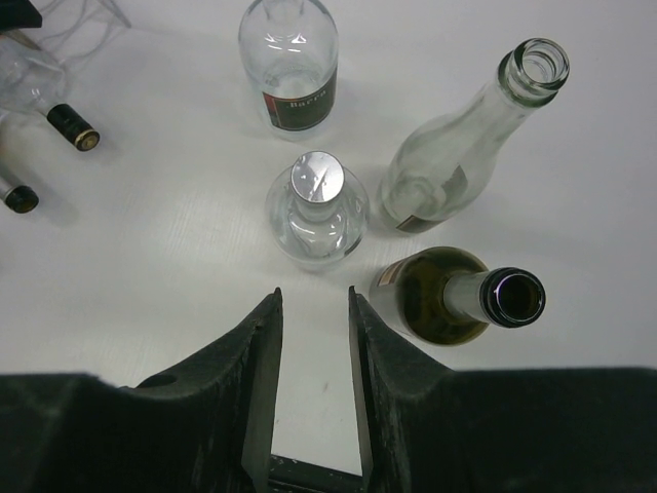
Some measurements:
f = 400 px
### does the spot at pixel <437, 197> exceed 20 centimeters in distance from the camera
Return a boolean.
true

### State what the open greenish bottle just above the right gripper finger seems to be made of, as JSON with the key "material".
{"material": "glass"}

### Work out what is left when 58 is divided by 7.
Dividing 58 by 7 leaves a remainder of 2.

### What's the camera depth reading for the spot at pixel <262, 262>, in centimeters? Answer in a sentence.
It's 47.4 centimeters away.

### Of the spot at pixel <43, 69> and the spot at pixel <26, 19>, which has the smaller depth? Tell me briefly.
The spot at pixel <26, 19>, it seems.

### Along the viewing direction, how far away is the dark green wine bottle at pixel <436, 300>, in centimeters? Answer in a sentence.
It's 26.6 centimeters away.

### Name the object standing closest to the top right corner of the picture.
a clear glass bottle

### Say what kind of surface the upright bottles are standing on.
The upright bottles are standing on a white, flat surface.

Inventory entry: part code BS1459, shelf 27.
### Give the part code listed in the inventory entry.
The part code listed is BS1459.

